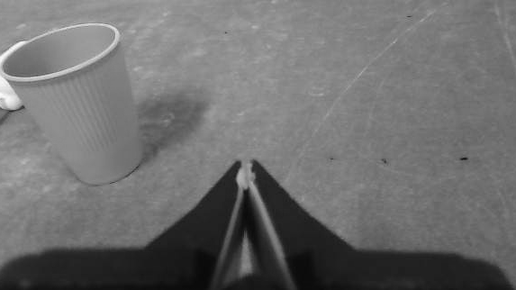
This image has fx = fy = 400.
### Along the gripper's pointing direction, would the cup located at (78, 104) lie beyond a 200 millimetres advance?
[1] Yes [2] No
[2]

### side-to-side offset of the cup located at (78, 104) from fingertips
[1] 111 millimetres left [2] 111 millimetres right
[1]

